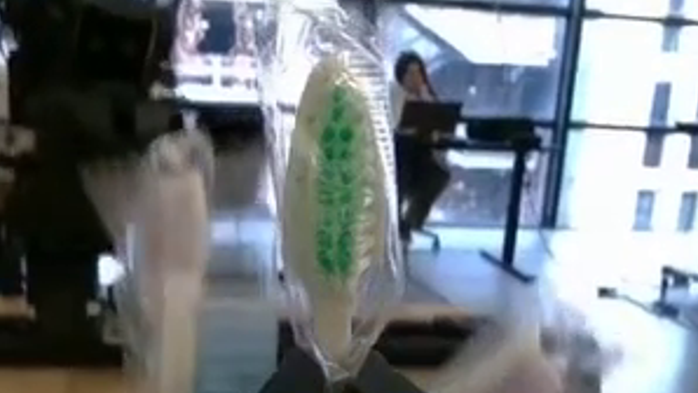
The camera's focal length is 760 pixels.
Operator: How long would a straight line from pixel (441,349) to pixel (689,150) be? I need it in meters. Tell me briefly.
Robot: Going straight from pixel (441,349) to pixel (689,150) covers 4.6 m.
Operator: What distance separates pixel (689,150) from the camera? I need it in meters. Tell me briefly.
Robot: The camera is separated from pixel (689,150) by 4.8 m.
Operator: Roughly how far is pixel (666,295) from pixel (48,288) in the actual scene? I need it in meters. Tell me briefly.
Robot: The distance separating pixel (666,295) and pixel (48,288) is roughly 3.8 m.
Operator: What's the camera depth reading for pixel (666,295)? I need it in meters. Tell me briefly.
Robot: In this image, the depth of pixel (666,295) is roughly 3.9 m.
